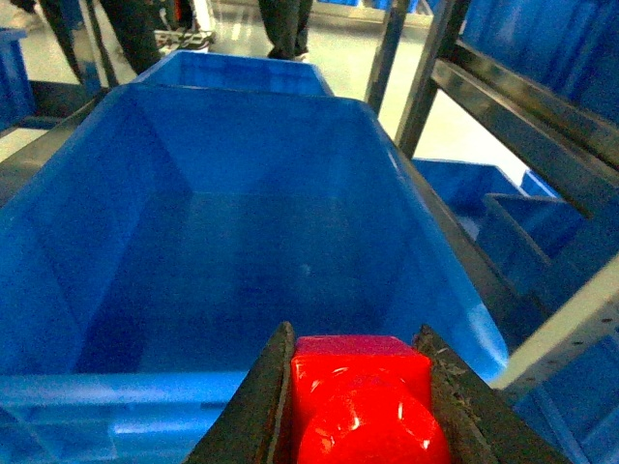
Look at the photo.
* **d_depth(the shelf at pixel x=542, y=106, pixel x=281, y=350):** 522 mm
* **d_depth(the dark blue crate at pixel x=241, y=243, the red block at pixel x=359, y=389):** 465 mm
* **d_depth(pixel x=255, y=282, pixel x=324, y=434):** 421 mm
* **d_depth(pixel x=516, y=378, pixel x=281, y=332):** 351 mm
* **depth at pixel x=364, y=364:** 79 mm
* **range the shelf at pixel x=542, y=106 to the red block at pixel x=359, y=389:** 680 mm
* **distance from camera to pixel x=427, y=209:** 349 mm
